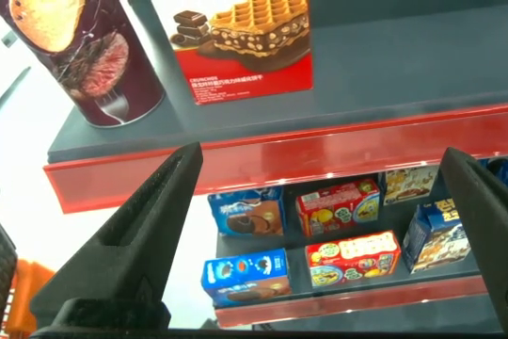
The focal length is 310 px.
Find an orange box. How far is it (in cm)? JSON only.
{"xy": [350, 259], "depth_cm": 44.8}
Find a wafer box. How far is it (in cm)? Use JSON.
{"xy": [239, 39], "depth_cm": 19.3}
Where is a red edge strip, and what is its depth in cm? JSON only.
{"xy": [389, 297], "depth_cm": 49.3}
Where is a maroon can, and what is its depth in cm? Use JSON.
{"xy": [76, 32], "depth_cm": 17.2}
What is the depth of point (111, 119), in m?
0.212
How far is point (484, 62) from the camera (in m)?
0.238
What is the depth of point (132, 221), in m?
0.088
